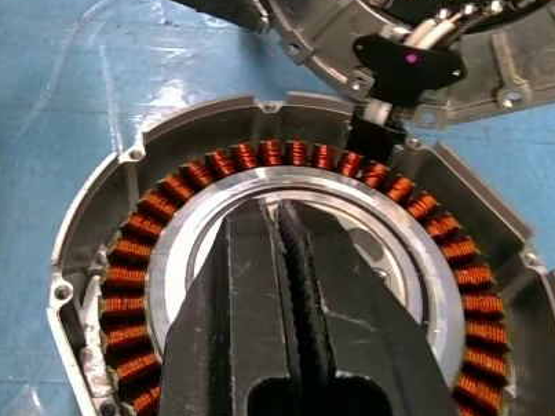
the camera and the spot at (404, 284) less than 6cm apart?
no
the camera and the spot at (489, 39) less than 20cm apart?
yes
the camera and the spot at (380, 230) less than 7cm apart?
no
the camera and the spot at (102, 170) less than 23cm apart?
yes
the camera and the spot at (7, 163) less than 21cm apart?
yes
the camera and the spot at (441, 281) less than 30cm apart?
yes
